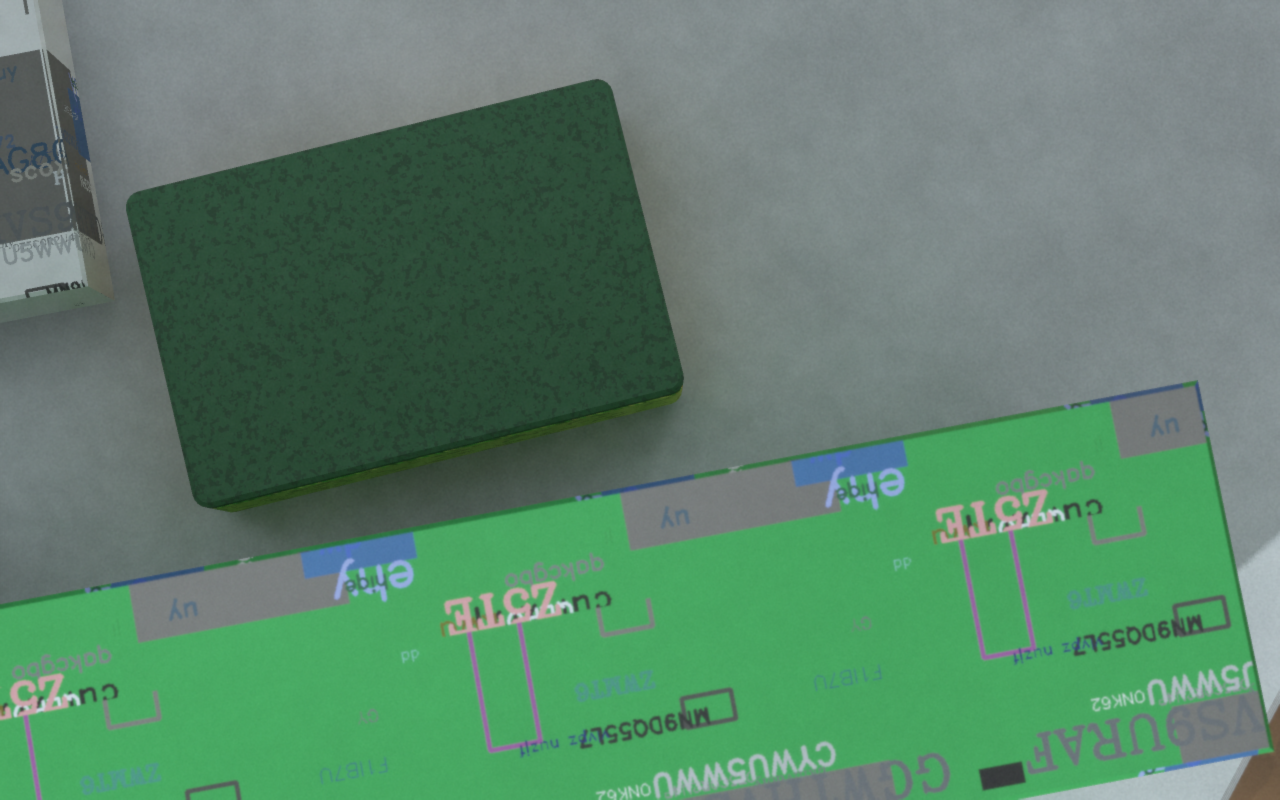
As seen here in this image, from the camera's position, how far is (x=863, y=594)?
36.4 cm

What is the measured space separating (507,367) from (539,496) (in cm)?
4.1

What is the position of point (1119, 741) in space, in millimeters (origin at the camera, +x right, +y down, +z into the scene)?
(71, 51, 362)

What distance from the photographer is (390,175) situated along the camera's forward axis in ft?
1.649

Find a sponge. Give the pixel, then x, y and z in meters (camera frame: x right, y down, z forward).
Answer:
[405,297], at (-0.048, -0.021, 0.501)

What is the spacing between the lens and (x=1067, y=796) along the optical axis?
0.523 m

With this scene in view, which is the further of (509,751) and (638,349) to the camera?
(638,349)

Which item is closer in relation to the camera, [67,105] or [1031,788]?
[1031,788]

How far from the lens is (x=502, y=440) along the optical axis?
20.18 inches

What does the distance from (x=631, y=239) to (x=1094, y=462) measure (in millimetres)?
159

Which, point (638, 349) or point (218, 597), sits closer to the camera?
point (218, 597)

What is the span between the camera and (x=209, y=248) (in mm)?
502

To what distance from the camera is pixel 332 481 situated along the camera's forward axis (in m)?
0.509

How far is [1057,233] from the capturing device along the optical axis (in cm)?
53.3

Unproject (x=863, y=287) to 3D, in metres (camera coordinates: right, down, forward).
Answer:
(0.049, -0.025, 0.532)

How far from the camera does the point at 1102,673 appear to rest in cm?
36.3

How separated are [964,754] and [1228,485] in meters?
0.187

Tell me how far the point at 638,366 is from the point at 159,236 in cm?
10.2
